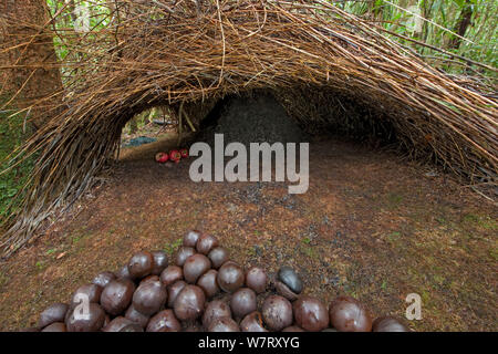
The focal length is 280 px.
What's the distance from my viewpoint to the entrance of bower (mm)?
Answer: 759 millimeters
